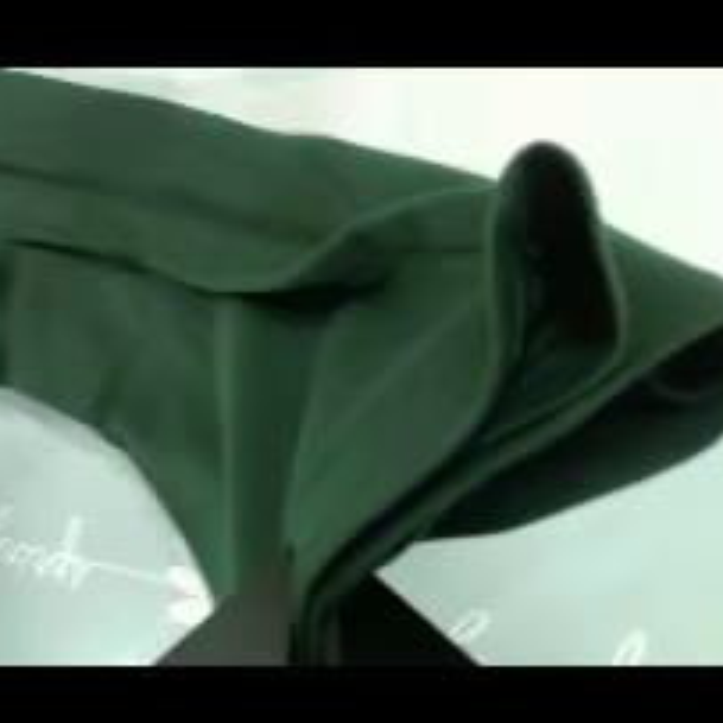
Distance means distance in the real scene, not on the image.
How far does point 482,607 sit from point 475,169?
0.179 meters

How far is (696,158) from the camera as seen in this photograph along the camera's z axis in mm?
309

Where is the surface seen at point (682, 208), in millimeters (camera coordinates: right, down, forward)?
(116, -55, 312)

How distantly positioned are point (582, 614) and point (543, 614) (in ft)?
0.048

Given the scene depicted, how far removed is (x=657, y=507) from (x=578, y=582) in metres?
0.042

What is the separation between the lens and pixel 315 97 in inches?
14.85

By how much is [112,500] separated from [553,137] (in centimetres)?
23.0

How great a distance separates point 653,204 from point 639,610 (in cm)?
15.4

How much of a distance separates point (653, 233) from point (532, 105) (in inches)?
2.76

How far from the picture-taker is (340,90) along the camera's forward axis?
1.222 ft

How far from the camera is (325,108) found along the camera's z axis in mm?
376

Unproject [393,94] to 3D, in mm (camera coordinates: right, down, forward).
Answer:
(13, -115, 361)

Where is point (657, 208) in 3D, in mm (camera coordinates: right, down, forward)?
(109, -56, 315)

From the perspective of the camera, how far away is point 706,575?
31.3cm

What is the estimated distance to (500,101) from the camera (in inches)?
13.41

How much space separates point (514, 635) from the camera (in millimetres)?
323

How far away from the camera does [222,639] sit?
135 millimetres

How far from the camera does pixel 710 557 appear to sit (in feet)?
1.024
